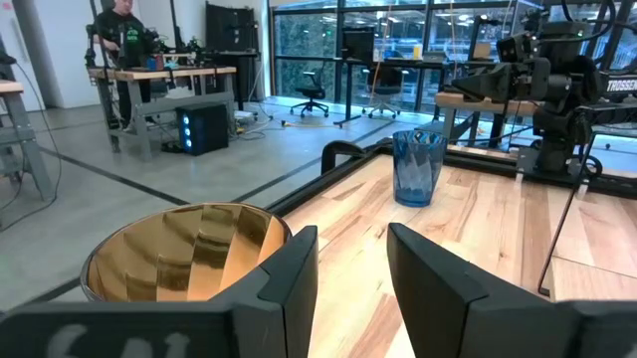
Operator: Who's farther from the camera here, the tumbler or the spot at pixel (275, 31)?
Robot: the spot at pixel (275, 31)
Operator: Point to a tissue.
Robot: no tissue in this image
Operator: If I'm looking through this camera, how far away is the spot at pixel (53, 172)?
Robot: 2.84 m
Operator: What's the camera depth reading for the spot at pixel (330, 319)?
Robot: 0.31 m
